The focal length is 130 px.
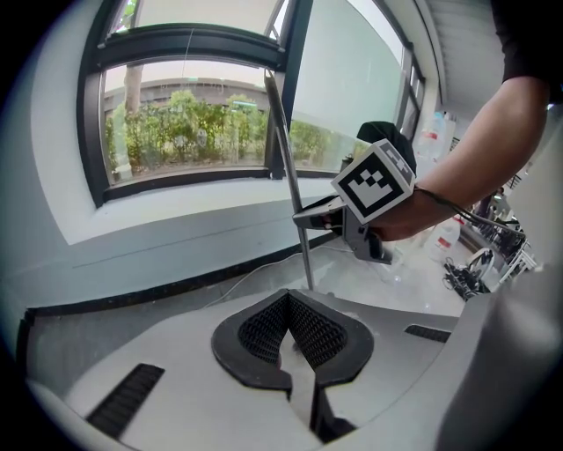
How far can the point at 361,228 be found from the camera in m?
0.157

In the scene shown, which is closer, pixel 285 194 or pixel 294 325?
pixel 294 325

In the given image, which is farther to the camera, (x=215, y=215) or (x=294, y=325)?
(x=215, y=215)

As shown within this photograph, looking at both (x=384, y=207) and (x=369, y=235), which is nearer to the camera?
(x=384, y=207)

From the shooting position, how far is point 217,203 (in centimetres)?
41.7

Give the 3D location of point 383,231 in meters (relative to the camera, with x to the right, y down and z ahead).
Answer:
(0.126, 0.008, 0.148)

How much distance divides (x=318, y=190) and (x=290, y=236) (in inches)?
11.23

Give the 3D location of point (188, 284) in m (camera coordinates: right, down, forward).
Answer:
(-0.413, 0.253, 0.471)

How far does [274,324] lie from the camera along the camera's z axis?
0.081 meters

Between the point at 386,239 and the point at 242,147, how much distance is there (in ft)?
2.460

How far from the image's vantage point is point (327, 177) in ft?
3.241

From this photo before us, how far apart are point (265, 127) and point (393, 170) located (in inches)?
29.62

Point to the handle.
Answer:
(287, 167)

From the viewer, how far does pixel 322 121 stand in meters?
0.765

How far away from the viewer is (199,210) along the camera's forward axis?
37.2cm

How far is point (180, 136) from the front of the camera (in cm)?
45.5

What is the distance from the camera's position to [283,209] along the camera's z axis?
0.542 metres

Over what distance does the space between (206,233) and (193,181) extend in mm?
303
